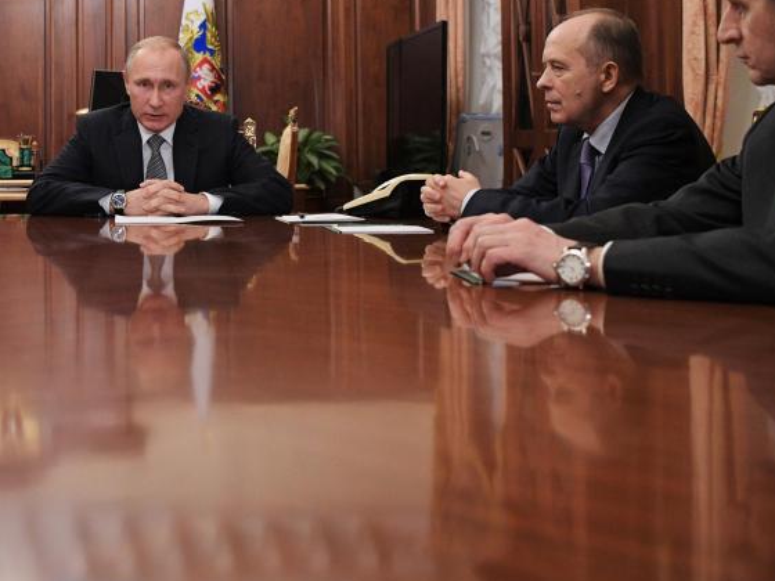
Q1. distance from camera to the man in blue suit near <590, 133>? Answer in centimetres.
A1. I'd estimate 343 cm.

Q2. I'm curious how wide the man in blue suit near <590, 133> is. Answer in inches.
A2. It's about 21 in across.

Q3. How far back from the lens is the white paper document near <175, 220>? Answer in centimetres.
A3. Roughly 330 cm from the viewpoint.

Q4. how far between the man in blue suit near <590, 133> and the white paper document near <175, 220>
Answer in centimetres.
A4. Around 96 cm.

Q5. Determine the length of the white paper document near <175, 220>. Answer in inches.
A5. Probably 11 in.

